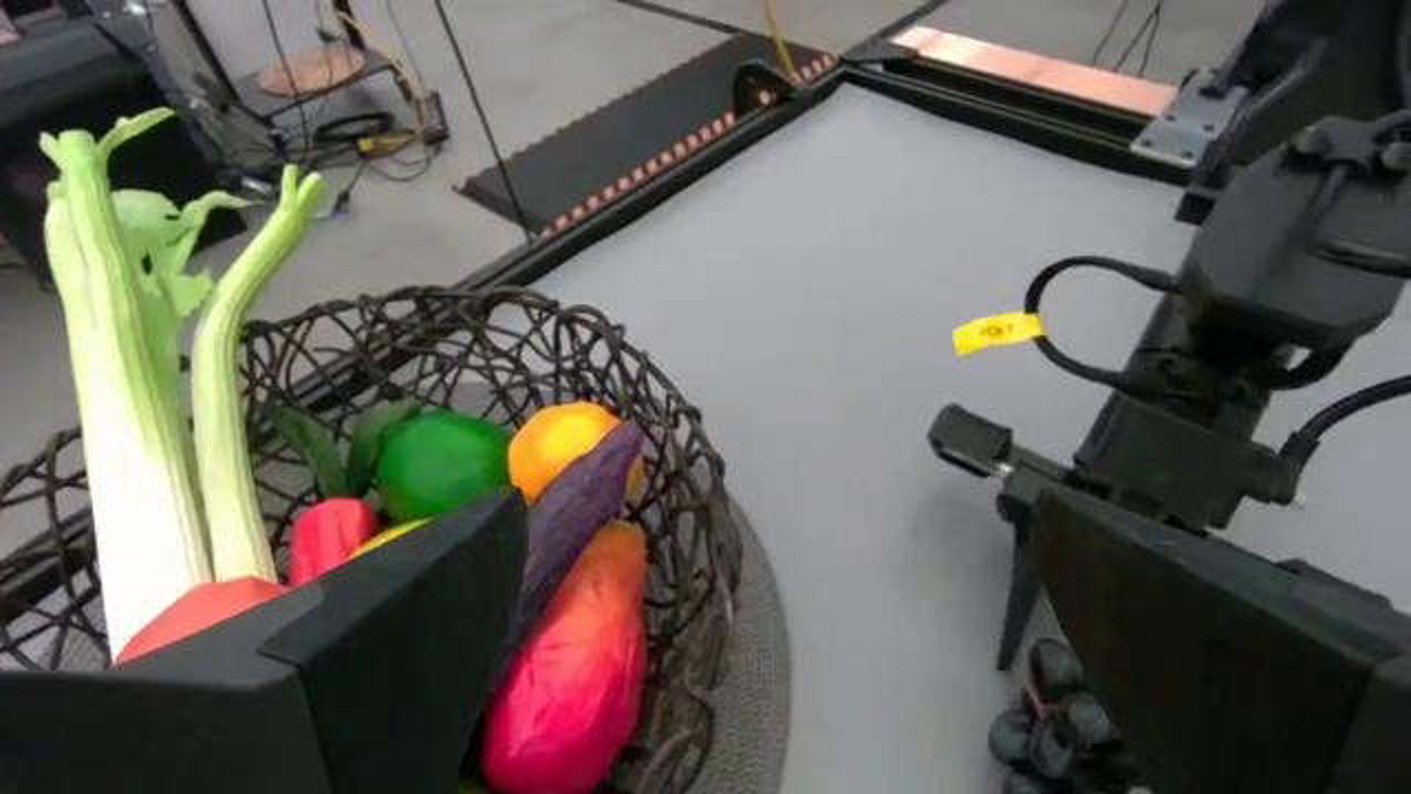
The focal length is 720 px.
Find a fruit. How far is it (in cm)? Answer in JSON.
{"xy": [444, 462], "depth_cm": 33.3}
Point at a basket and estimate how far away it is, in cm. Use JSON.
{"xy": [492, 353], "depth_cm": 36.6}
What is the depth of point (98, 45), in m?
1.82
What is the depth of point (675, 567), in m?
0.32
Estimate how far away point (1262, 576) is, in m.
0.07
